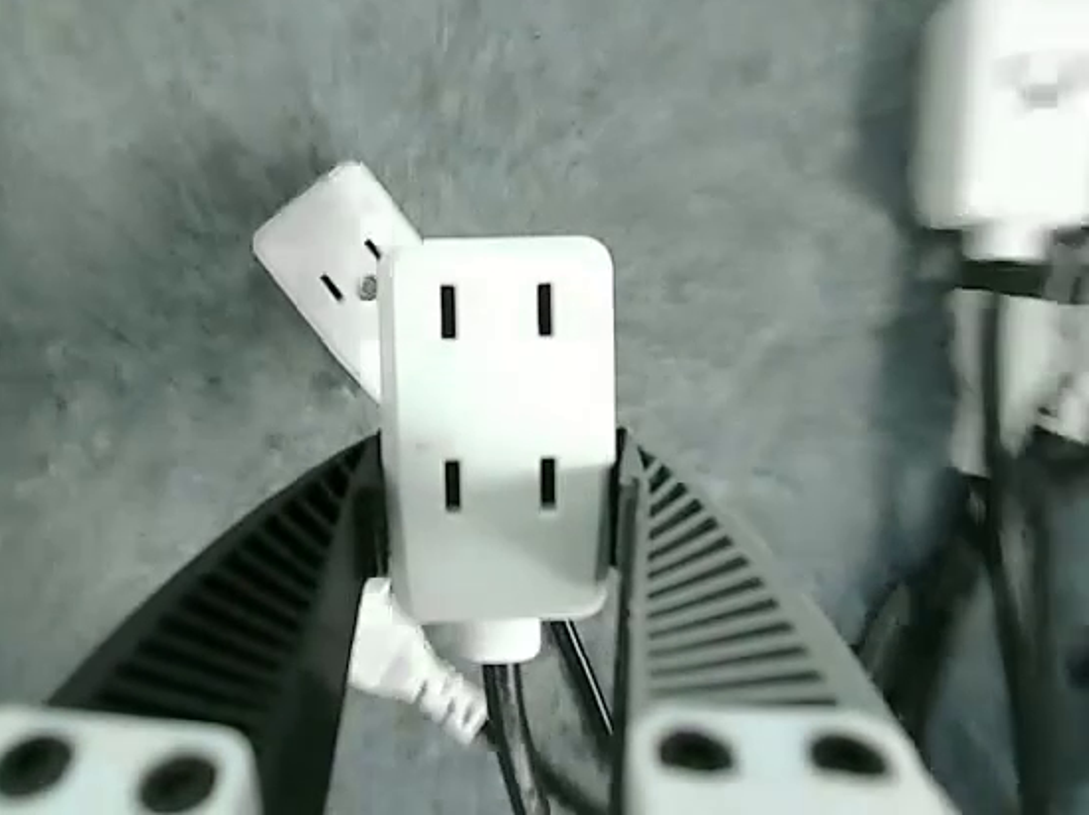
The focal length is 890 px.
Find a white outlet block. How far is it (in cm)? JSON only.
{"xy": [497, 325], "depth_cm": 11.8}
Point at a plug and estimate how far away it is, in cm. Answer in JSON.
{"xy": [1002, 107], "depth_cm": 17.1}
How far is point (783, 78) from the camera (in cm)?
19.2
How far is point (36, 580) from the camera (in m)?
0.211
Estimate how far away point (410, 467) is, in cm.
12.2
